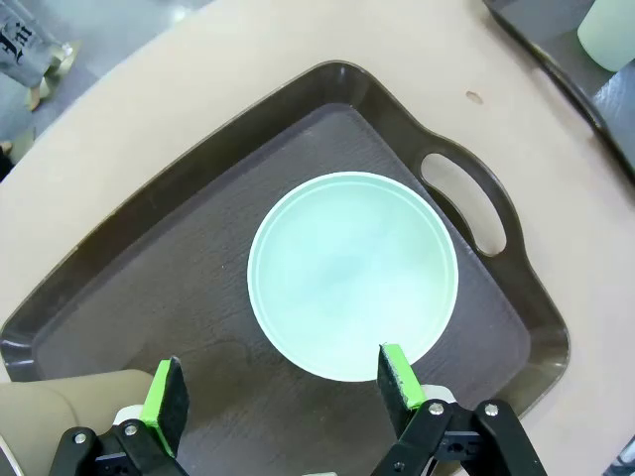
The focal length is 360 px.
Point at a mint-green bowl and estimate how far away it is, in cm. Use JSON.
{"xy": [352, 277], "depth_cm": 23.1}
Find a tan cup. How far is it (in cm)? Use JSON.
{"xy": [60, 407], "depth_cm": 12.1}
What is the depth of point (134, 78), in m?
0.29
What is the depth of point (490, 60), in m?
0.27
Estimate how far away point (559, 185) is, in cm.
24.7
